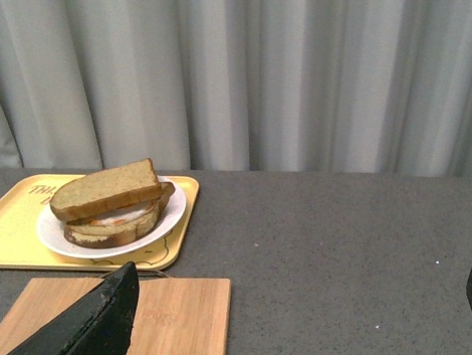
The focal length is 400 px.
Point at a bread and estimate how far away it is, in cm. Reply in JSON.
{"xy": [112, 188], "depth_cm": 52.5}
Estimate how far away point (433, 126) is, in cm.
70.0
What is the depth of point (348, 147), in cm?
73.3
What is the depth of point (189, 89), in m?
0.693
